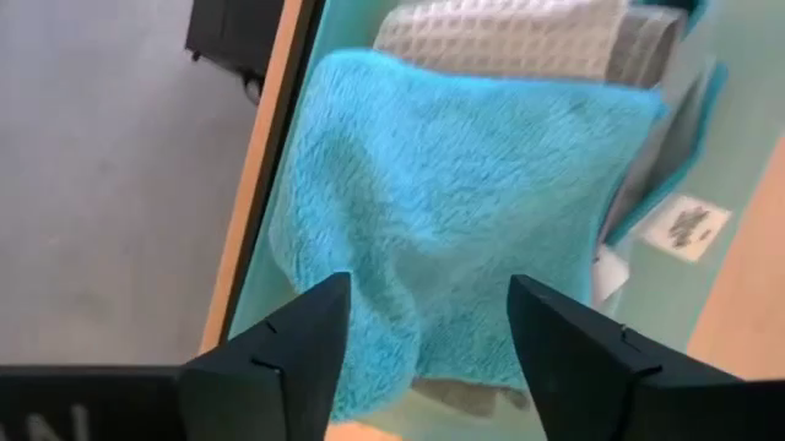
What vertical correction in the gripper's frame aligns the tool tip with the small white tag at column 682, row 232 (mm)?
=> 24 mm down
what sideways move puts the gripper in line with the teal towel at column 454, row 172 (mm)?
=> 13 mm right
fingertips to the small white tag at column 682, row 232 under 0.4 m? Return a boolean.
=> true
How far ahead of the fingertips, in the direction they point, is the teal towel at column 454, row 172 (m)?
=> approximately 0.060 m
